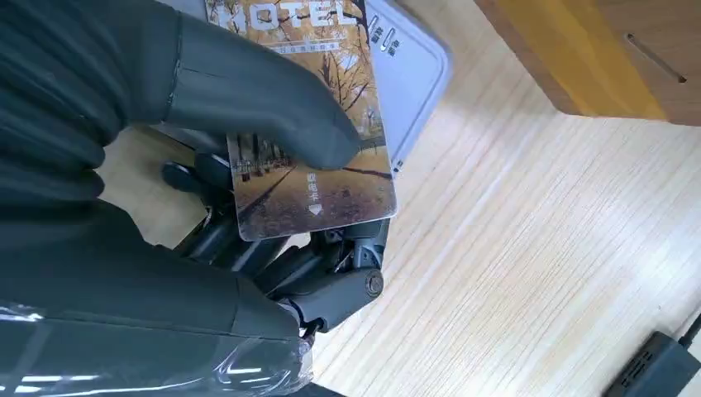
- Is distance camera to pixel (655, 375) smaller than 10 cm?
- nope
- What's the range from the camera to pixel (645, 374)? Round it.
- roughly 0.26 m
